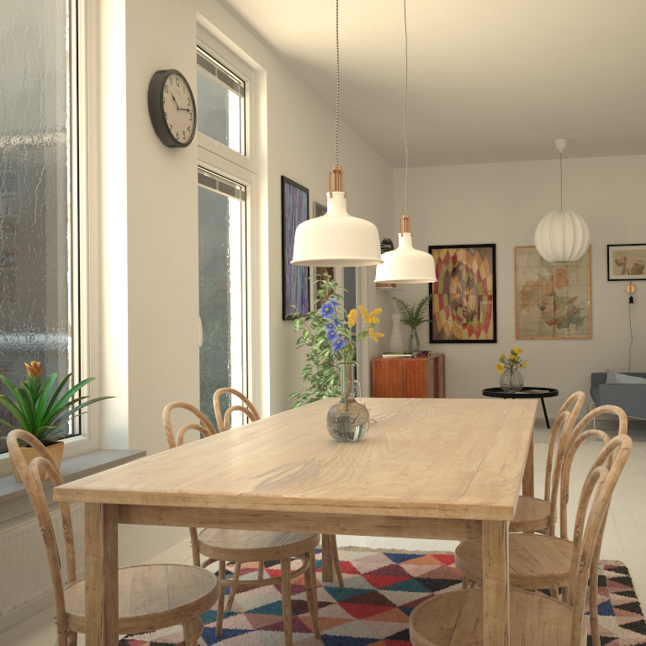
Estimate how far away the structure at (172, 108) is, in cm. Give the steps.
Edge pixels: (168, 69), (177, 146)
Actual span ≈ 38.1 cm
Span in the image = √((177 - 168)² + (146 - 69)²) = 78 px
Focal length ≈ 750 px
Depth = focal length × actual span / span in the image = 750 × 38.1 / 78 = 366.3 cm
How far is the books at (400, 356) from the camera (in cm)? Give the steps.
Edge pixels: (381, 356), (413, 355)
Actual span ≈ 32.0 cm
Span in the image = √((413 - 381)² + (356 - 355)²) = 32 px
Depth = focal length × actual span / span in the image = 750 × 32.0 / 32 = 750.0 cm
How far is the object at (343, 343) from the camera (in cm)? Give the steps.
Edge pixels: (334, 297), (339, 440)
Actual span ≈ 38.7 cm
Span in the image = √((339 - 334)² + (440 - 297)²) = 143 px
Depth = focal length × actual span / span in the image = 750 × 38.7 / 143 = 203.0 cm
